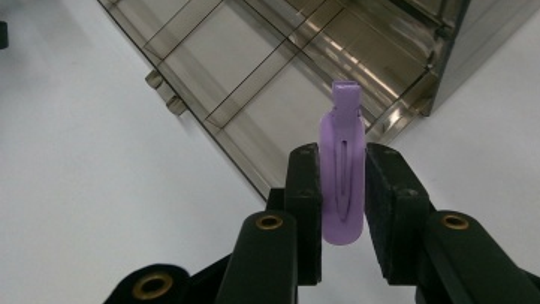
Question: I need the length of the purple hair clip at <341, 177>. Answer in m. Reply in plain English.
Answer: From one end to the other, the purple hair clip at <341, 177> is roughly 0.047 m.

Question: I'm curious how wide the purple hair clip at <341, 177> is. Answer in m. Reply in plain English.
Answer: The true width of the purple hair clip at <341, 177> is 0.012 m.

